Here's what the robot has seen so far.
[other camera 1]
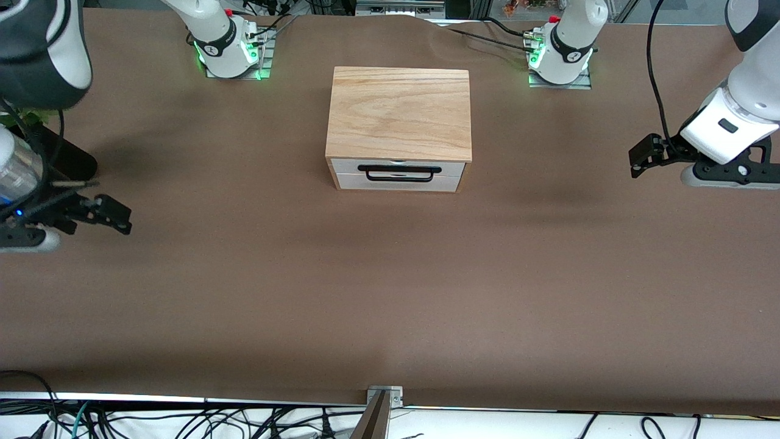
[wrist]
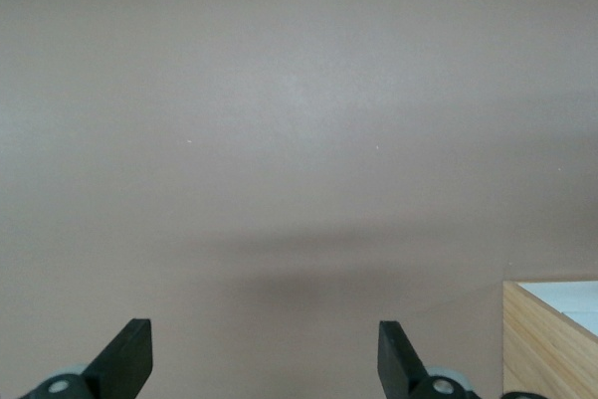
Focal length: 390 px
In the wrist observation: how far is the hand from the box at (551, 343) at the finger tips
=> 44.2 centimeters
